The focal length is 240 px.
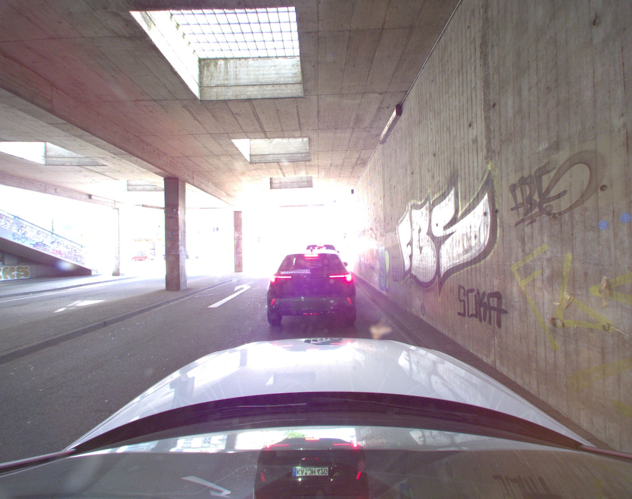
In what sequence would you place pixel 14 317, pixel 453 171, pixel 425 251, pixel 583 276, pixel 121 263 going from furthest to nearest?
pixel 121 263 → pixel 14 317 → pixel 425 251 → pixel 453 171 → pixel 583 276

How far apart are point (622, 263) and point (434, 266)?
2646 mm

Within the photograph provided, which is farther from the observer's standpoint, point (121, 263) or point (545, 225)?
point (121, 263)

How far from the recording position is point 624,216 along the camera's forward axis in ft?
5.20

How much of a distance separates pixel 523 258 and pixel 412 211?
2892mm

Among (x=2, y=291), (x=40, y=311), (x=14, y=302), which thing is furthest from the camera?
(x=2, y=291)

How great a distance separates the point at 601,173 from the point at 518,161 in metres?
0.74

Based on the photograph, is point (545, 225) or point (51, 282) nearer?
point (545, 225)

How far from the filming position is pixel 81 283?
1227 centimetres

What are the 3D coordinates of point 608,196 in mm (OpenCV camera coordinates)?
(2050, -361, 1684)

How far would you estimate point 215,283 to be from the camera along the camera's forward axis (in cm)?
1027

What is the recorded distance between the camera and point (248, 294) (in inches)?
306

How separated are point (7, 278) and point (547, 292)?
71.3 feet

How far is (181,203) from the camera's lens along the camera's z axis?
8.72 meters

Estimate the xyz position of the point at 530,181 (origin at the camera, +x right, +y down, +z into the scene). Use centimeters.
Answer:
(203, -63, 228)

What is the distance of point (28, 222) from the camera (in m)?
12.3

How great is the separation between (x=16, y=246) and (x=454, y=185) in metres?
19.5

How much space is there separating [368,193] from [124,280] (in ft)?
49.5

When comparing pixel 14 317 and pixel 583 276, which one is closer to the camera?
pixel 583 276

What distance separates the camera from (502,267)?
2653mm

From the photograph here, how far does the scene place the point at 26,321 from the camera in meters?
5.30

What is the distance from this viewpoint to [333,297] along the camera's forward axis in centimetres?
446

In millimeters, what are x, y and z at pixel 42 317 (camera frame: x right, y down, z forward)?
(-6617, 1628, 5638)
